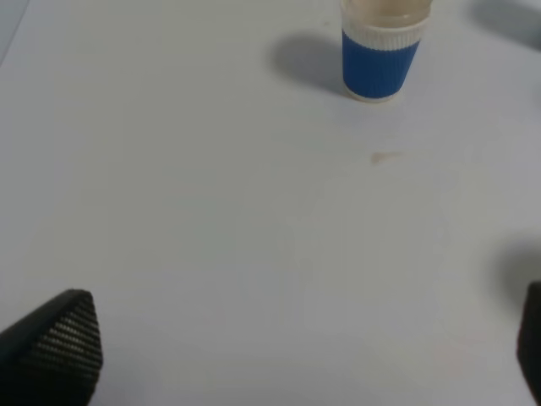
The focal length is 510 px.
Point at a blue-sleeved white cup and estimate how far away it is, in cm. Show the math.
Position in the image: (380, 41)
Endpoints: (342, 51), (415, 51)
Apparent span = 415 - 342 = 73 px
Physical span ≈ 6.1 cm
Depth = focal length · physical span / apparent span = 510 · 6.1 / 73 = 42.6 cm
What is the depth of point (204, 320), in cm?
36.0
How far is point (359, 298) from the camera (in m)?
0.367
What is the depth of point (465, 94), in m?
0.485
